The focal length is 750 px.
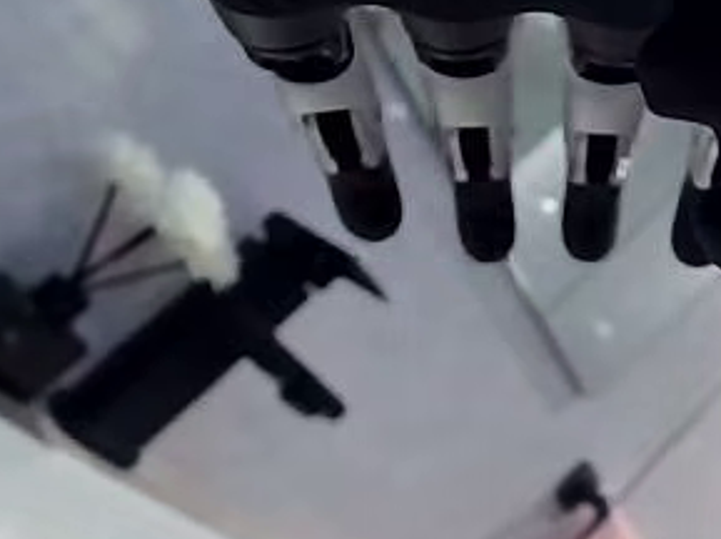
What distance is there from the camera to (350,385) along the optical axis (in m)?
0.598

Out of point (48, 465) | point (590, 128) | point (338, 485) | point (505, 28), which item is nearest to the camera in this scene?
point (505, 28)

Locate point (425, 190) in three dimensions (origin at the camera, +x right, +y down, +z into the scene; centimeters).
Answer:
(5.0, -5.9, 59.2)

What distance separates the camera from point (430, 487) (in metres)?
0.661

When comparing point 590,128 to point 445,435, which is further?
point 445,435

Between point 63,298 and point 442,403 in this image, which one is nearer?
point 63,298

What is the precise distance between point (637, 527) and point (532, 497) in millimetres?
174

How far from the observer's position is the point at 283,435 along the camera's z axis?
0.585 meters

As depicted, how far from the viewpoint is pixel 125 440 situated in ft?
1.507

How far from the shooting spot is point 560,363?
2.304 feet

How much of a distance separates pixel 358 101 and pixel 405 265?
17.83 inches

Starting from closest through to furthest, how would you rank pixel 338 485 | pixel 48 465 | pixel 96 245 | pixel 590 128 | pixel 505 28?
pixel 505 28, pixel 590 128, pixel 48 465, pixel 96 245, pixel 338 485

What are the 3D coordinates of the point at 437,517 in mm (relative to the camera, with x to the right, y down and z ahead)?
(67, 226, 675)

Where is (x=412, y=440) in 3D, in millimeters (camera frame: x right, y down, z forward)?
(43, 144, 641)

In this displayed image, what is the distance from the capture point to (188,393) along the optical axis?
0.469 metres

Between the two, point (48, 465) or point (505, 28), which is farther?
point (48, 465)

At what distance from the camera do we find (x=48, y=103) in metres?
0.468

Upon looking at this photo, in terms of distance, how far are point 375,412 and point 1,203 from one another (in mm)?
284

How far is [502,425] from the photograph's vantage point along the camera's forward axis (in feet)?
2.242

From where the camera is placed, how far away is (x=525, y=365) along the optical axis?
681 mm

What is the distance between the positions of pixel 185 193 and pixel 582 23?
0.422 m

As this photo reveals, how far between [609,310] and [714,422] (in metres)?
0.235

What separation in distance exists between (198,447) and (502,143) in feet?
1.465
